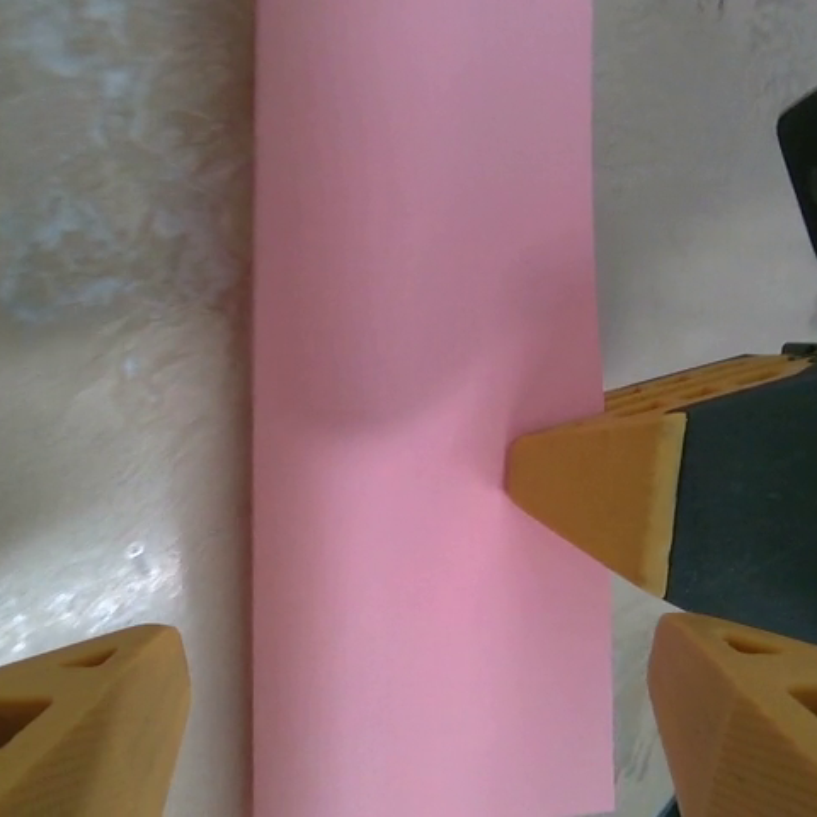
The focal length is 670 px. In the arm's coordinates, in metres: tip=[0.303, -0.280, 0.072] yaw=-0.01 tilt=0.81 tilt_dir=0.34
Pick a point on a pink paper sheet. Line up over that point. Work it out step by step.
Pink paper sheet: pixel (434, 630)
Going straight down, the gripper lands at: (215, 533)
Error right in the picture ≈ 0.035 m
Error up in the picture ≈ -0.024 m
Picture right, in the arm's axes = (cos(yaw), sin(yaw)) = (cos(-0.01), sin(-0.01)) = (1.000, -0.010)
Picture up, in the arm's axes = (-sin(yaw), cos(yaw)) = (0.010, 1.000)
Move = error right × picture right + error up × picture up = 0.035 × (1.000, -0.010) + (-0.024) × (0.010, 1.000) = (0.035, -0.024) m
Target = tip + move = (0.303, -0.280) + (0.035, -0.024) = (0.338, -0.304) m
Distance to move = √(0.035² + (-0.024)²) = 0.042 m
Lined up before moving (within 0.02 m)? 0.042 ≥ 0.02, so no
